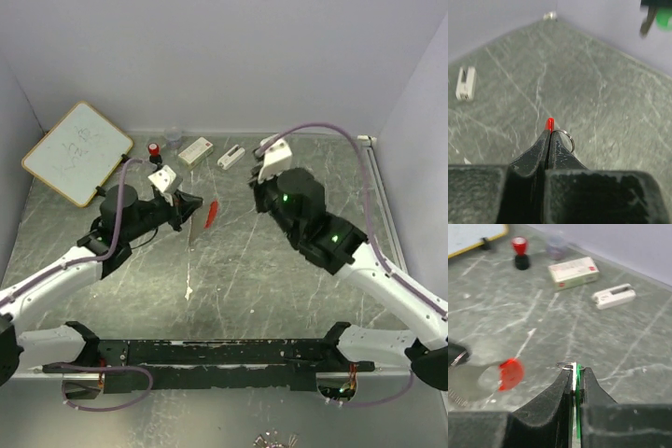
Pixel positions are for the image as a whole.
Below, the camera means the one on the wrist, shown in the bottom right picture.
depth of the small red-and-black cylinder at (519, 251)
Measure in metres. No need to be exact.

0.56 metres

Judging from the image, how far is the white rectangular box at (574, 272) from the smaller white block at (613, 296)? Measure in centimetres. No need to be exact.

11 centimetres

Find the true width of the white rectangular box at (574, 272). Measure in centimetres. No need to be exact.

6 centimetres

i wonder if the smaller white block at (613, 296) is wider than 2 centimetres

yes

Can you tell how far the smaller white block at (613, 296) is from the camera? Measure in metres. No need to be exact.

0.57 metres

